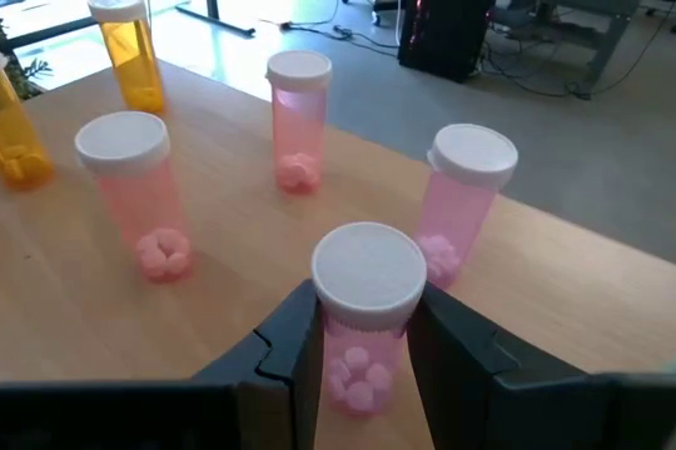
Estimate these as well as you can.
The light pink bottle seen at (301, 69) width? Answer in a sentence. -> Measured across, the light pink bottle seen at (301, 69) comes to 2.2 centimetres.
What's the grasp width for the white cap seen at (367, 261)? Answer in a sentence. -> The width across the white cap seen at (367, 261) works out to 2.4 centimetres.
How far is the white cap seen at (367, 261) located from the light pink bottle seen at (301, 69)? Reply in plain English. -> Straight-line distance, the white cap seen at (367, 261) to the light pink bottle seen at (301, 69): 10.0 centimetres.
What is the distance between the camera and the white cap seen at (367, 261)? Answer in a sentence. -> From the viewpoint of this photo, the white cap seen at (367, 261) is 9.1 centimetres away.
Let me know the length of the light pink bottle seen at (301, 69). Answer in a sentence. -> In the real world, the longest dimension of the light pink bottle seen at (301, 69) is about 6.6 centimetres.
